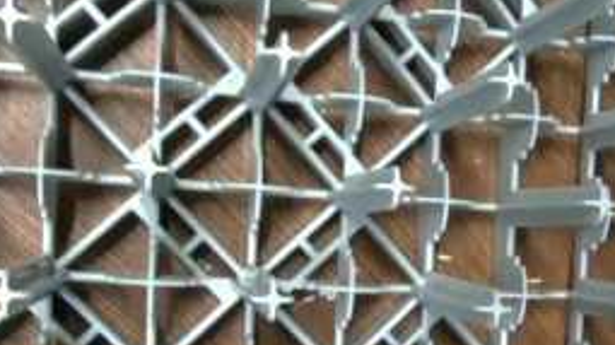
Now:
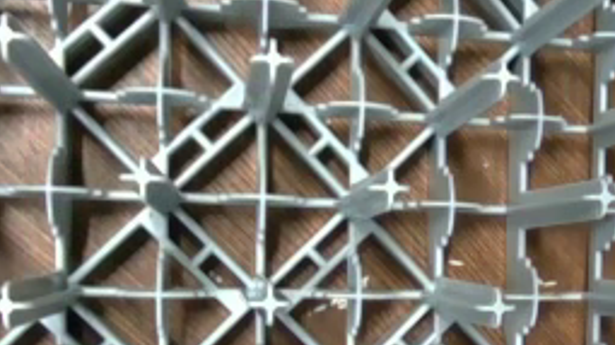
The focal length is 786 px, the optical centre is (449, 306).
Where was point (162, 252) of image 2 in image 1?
[153, 238]
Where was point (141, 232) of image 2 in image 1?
[130, 217]
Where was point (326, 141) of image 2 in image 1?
[322, 132]
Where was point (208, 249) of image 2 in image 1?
[200, 237]
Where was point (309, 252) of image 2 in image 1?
[301, 243]
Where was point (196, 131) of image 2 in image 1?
[191, 117]
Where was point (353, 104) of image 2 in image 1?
[351, 97]
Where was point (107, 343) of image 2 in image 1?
[93, 330]
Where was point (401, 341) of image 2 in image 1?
[389, 334]
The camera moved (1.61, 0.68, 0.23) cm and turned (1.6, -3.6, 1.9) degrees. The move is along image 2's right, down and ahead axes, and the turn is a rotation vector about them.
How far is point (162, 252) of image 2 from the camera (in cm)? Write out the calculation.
Match in image 1: (153, 238)
Lens distortion: small
Corrected for the turn = (153, 238) rotated by (-1.6, 3.6, -1.9) degrees = (207, 270)
Shift in x = 207 − 162 = 45 px
Pixels from centre = 207 − 449 = -242 px
Depth = (focal length × move right − pixels from centre × move ahead) / shift = (786 × 1.61 − (-242) × 0.23) / 45 = (1265.46 − (-55.66)) / 45 = 1321.12 / 45 = 29.4 cm
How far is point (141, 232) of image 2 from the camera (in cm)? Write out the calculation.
Match in image 1: (130, 217)
Lens distortion: small
Corrected for the turn = (130, 217) rotated by (-1.6, 3.6, -1.9) degrees = (185, 250)
Shift in x = 185 − 141 = 44 px
Pixels from centre = 185 − 449 = -264 px
Depth = (focal length × move right − pixels from centre × move ahead) / shift = (786 × 1.61 − (-264) × 0.23) / 44 = (1265.46 − (-60.72)) / 44 = 1326.18 / 44 = 30.1 cm
